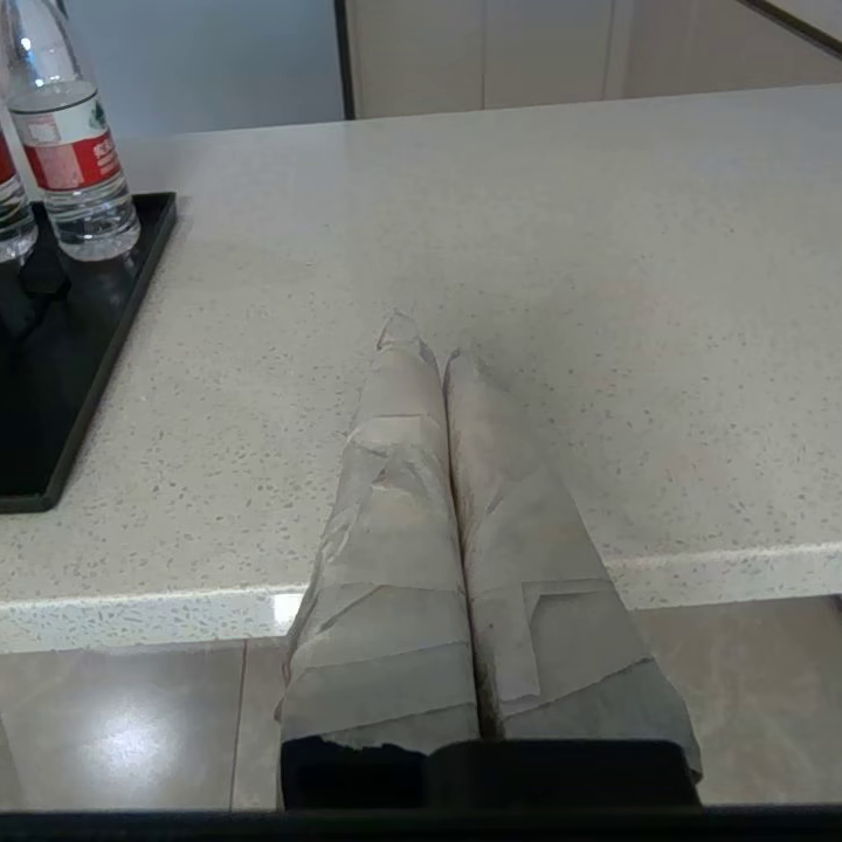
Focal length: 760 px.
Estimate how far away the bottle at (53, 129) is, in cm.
53.8
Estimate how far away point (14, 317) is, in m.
0.527
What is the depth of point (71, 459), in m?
0.415
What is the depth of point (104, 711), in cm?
125.8
